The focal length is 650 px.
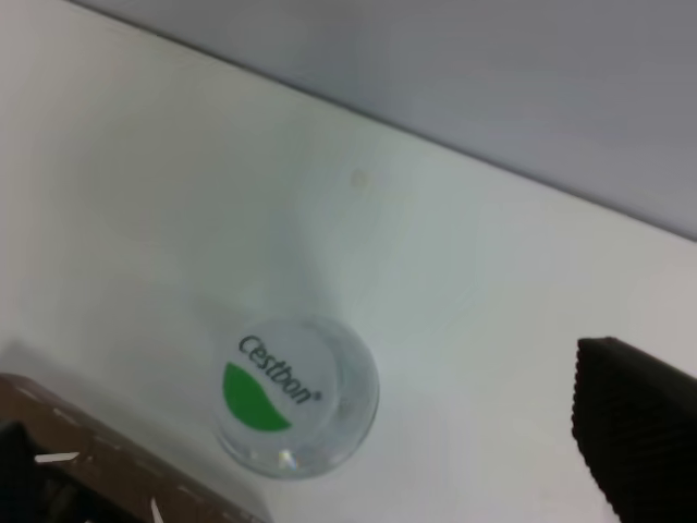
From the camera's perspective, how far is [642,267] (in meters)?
0.378

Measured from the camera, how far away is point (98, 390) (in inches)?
15.02

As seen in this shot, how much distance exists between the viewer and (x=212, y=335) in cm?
38.6

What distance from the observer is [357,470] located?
0.351 metres

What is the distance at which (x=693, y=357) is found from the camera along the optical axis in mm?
358

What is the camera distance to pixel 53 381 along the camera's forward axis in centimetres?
38.5

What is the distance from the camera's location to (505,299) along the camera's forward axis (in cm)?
37.7

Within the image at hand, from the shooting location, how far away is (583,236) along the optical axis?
15.21 inches
